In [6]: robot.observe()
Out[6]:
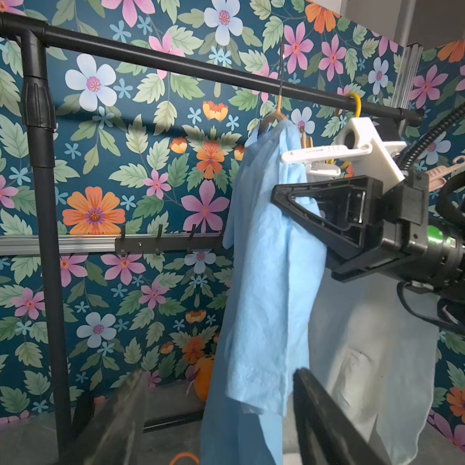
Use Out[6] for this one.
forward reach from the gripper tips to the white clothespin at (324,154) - 18.3 cm.
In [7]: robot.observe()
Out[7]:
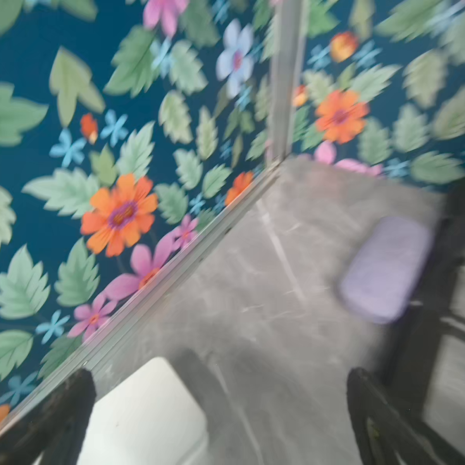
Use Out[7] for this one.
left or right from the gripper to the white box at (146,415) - Left.
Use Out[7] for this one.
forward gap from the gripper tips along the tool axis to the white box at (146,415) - 4.7 cm.
